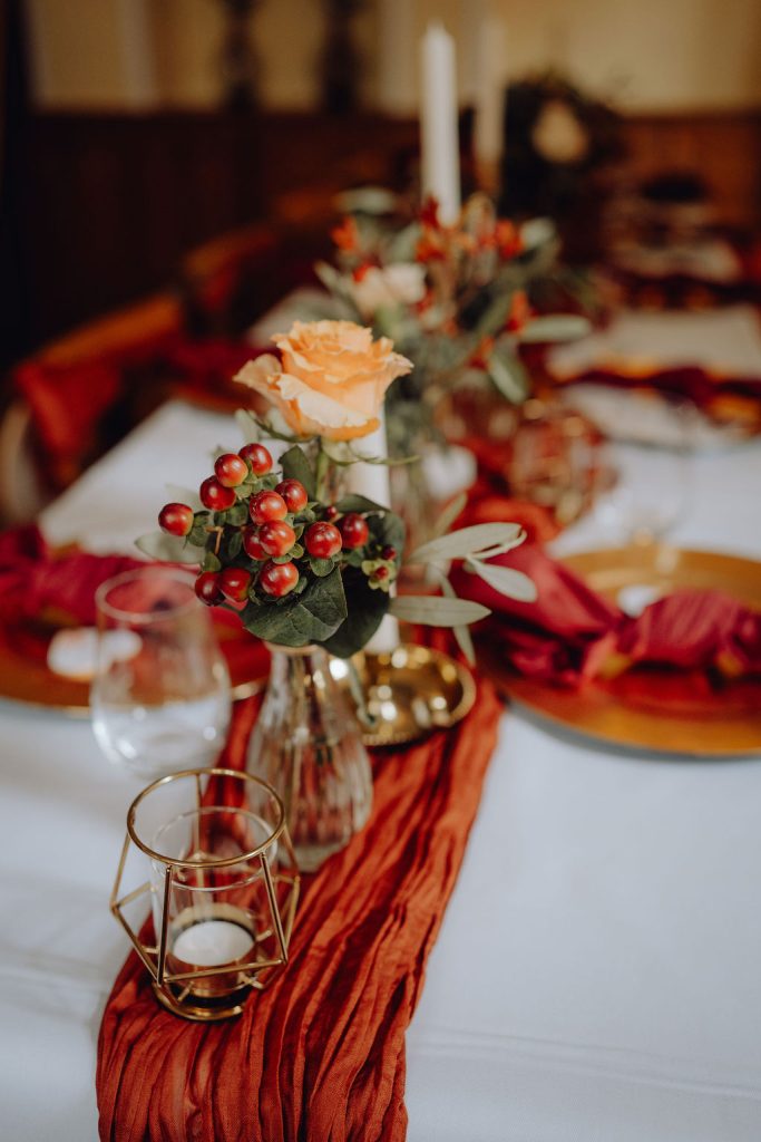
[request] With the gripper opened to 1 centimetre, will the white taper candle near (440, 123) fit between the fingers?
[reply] nope
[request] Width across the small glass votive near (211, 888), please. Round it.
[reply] 9 centimetres
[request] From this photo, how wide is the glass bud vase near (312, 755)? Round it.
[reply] 6 centimetres
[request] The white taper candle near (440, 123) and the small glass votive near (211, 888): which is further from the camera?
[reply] the white taper candle
